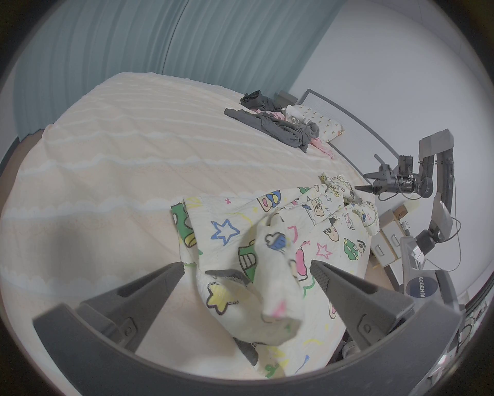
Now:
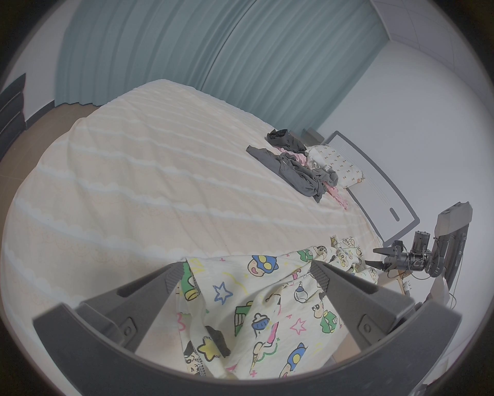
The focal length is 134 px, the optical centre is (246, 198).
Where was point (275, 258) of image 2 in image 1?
[279, 191]
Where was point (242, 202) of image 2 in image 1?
[233, 152]
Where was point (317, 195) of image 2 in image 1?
[303, 145]
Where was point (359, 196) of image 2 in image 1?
[342, 148]
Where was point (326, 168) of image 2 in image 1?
[306, 122]
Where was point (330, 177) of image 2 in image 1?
[311, 129]
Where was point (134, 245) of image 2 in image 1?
[132, 202]
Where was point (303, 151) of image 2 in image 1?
[280, 110]
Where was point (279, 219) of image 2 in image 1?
[273, 164]
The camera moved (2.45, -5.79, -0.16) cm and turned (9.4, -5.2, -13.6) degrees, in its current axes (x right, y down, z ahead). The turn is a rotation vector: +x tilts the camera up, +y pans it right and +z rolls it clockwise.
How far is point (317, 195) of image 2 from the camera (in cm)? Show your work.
Same point in image 1: (303, 145)
Lens distortion: too large to triangulate
Depth by eye ≈ 51.0 cm
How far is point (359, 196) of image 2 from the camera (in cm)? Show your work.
Same point in image 1: (342, 148)
Lens distortion: too large to triangulate
Depth by eye ≈ 118.5 cm
